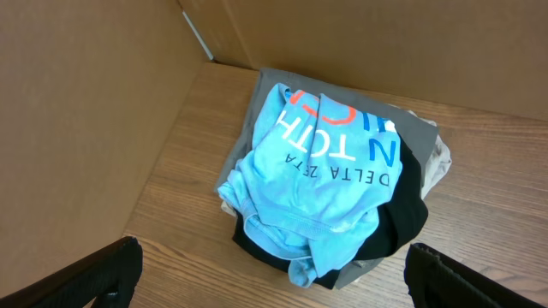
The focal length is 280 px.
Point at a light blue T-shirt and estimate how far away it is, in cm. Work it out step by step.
Position in the image: (306, 187)
Opposite edges: (273, 254), (350, 107)
Size in pixels = √((350 − 273)² + (254 − 107)²) = 166 px
Real size ≈ 20.3 cm
Depth = focal length × real size ÷ size in pixels = 280 × 20.3 ÷ 166 = 34.2 cm
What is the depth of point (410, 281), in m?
0.093
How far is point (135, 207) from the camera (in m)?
0.514
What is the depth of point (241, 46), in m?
0.521
